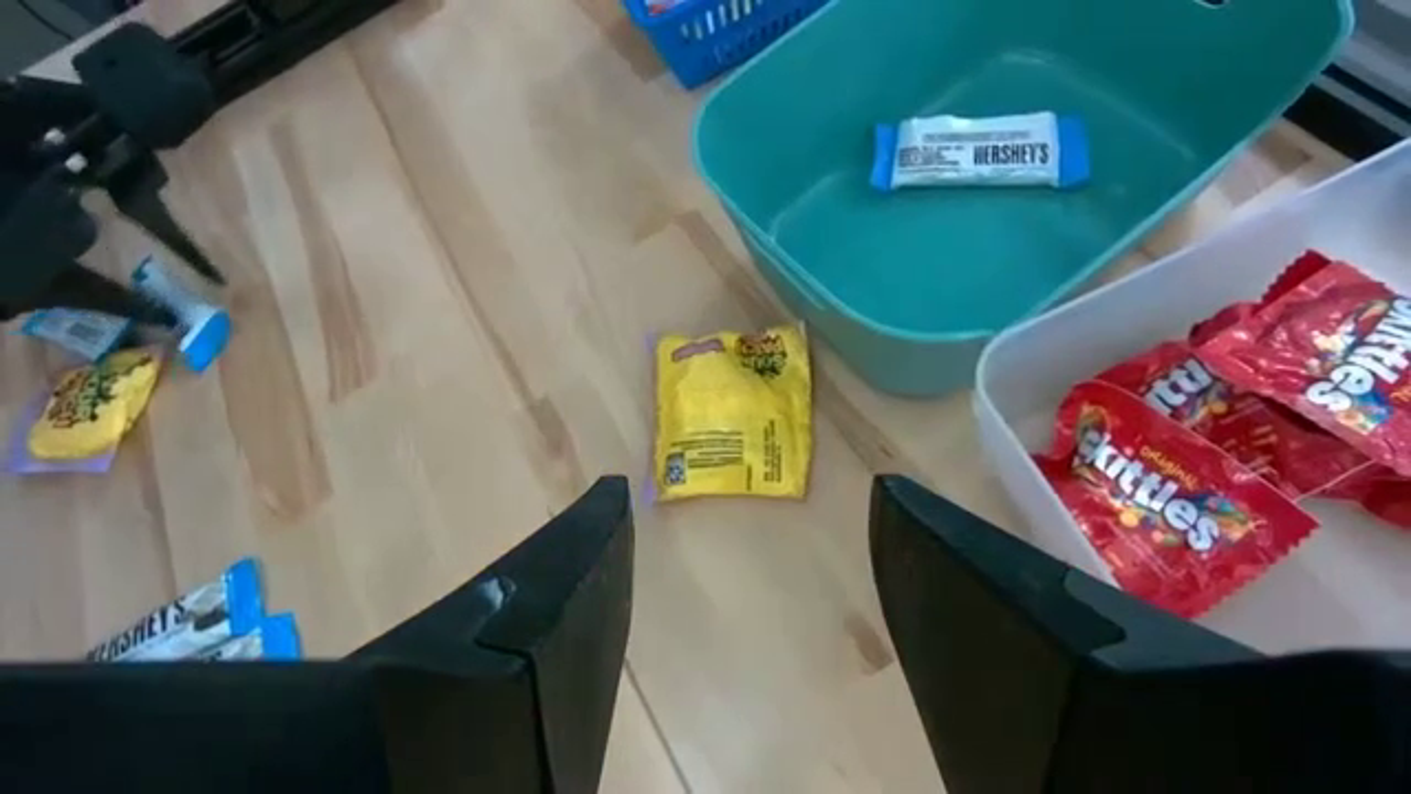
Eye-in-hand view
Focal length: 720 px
farther of the red packet at (1187,521) and the teal bin ... teal bin
the blue-white packet at (942,151)_width (centimeters) ... 2.8
